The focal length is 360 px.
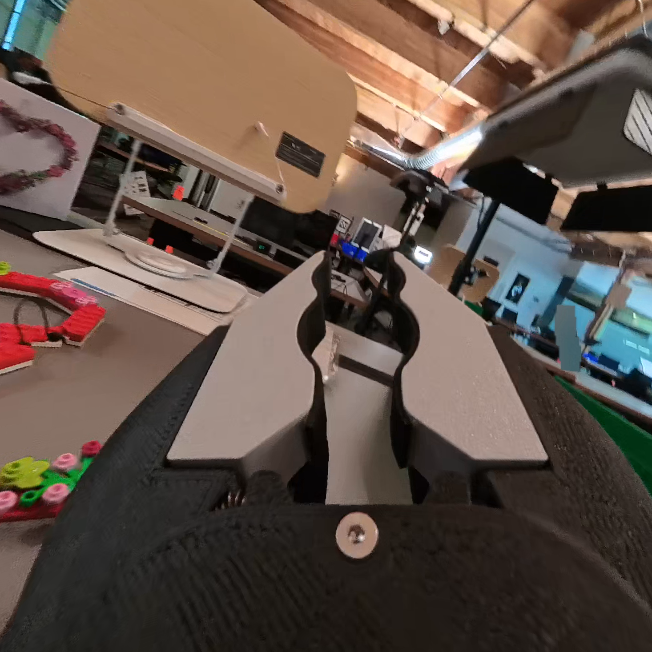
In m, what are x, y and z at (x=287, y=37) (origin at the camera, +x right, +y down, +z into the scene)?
(-0.051, -0.405, 0.464)

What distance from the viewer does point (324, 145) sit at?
1.676ft

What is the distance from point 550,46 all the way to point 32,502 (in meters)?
4.21

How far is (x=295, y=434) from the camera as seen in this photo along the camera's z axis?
0.240 feet

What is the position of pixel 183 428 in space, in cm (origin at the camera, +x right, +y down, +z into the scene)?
(-2.7, 1.9, 7.5)

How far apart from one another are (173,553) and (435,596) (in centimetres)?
3.5

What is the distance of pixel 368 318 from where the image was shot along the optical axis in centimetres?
177.9

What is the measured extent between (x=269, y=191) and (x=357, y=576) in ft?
1.58

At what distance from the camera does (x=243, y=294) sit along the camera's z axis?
547mm

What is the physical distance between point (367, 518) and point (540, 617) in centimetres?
2.3

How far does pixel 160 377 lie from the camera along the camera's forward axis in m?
0.28

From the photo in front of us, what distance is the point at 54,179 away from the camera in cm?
48.4

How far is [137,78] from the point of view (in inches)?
15.86

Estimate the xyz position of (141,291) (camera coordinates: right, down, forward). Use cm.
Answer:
(-19.7, -4.3, 41.1)

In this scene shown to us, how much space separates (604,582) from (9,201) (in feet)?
2.06

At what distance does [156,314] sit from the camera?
0.38 m

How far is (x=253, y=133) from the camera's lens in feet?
1.53
